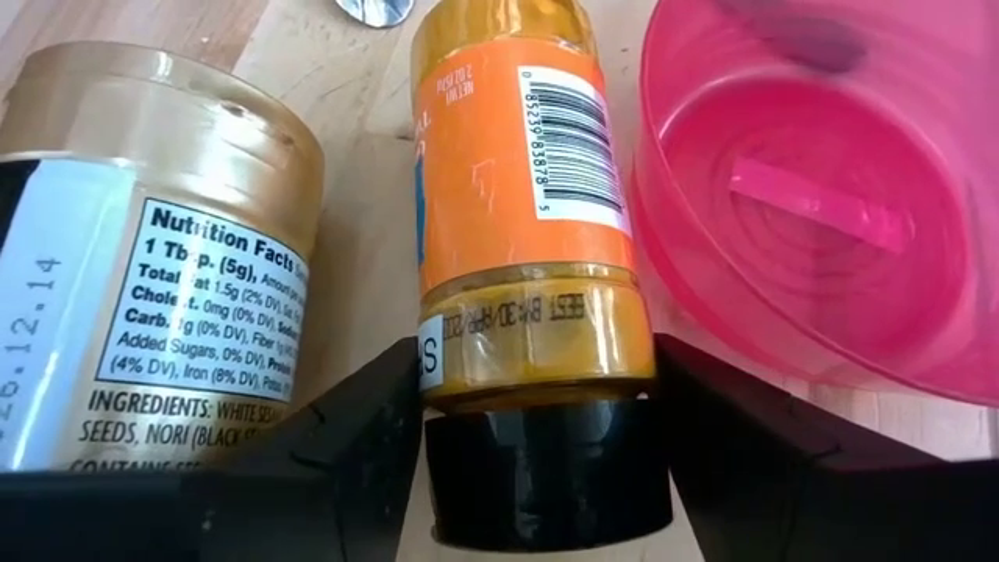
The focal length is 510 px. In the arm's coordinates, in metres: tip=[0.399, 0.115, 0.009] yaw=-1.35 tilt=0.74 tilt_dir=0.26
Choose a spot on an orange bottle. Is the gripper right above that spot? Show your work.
Orange bottle: at (515, 234)
Where the gripper would land: (545, 365)
Offset right in the picture ≈ -0.006 m
Offset up in the picture ≈ 0.017 m
Picture right, in the arm's axes = (cos(yaw), sin(yaw)) = (cos(-1.35), sin(-1.35)) = (0.219, -0.976)
Picture up, in the arm's axes = (-sin(yaw), cos(yaw)) = (0.976, 0.219)
Move = offset right × picture right + offset up × picture up = -0.006 × (0.219, -0.976) + 0.017 × (0.976, 0.219) = (0.015, 0.010) m
New position = tip + move = (0.399, 0.115) + (0.015, 0.010) = (0.414, 0.125) m
Length of the move = √(0.015² + 0.010²) = 0.018 m
Lined up (within 0.02 m)? 0.018 < 0.02, so yes
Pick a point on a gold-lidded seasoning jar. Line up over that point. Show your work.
Gold-lidded seasoning jar: at (149, 248)
Where the gripper would land: (545, 365)
Offset right in the picture ≈ -0.064 m
Offset up in the picture ≈ 0.010 m
Picture right, in the arm's axes = (cos(yaw), sin(yaw)) = (cos(-1.35), sin(-1.35)) = (0.219, -0.976)
Picture up, in the arm's axes = (-sin(yaw), cos(yaw)) = (0.976, 0.219)
Move = offset right × picture right + offset up × picture up = -0.064 × (0.219, -0.976) + 0.010 × (0.976, 0.219) = (-0.004, 0.065) m
New position = tip + move = (0.399, 0.115) + (-0.004, 0.065) = (0.395, 0.180) m
Length of the move = √((-0.004)² + 0.065²) = 0.065 m
Lined up before the move (within 0.02 m)? 0.065 ≥ 0.02, so no
